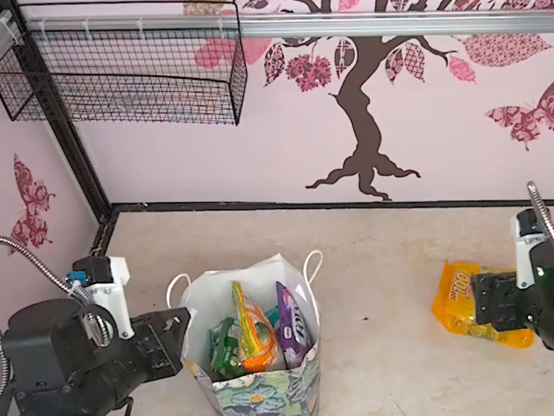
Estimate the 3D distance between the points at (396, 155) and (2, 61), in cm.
71.8
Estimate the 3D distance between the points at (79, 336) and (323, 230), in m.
0.74
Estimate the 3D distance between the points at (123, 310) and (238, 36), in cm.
54.6
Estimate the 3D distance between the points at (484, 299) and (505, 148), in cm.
59.7
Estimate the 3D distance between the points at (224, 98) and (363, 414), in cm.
55.5
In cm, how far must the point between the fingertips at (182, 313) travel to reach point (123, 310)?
11.0
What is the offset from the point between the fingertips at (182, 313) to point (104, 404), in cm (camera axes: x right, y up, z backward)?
-2.8, -6.9, 15.7
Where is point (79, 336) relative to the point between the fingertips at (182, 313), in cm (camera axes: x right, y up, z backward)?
-3.4, -0.1, 19.2
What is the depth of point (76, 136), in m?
1.09
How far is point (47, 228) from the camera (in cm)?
105.4
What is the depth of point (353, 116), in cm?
112.3
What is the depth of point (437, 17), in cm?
94.2
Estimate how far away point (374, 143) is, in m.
1.17
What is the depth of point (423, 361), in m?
1.00
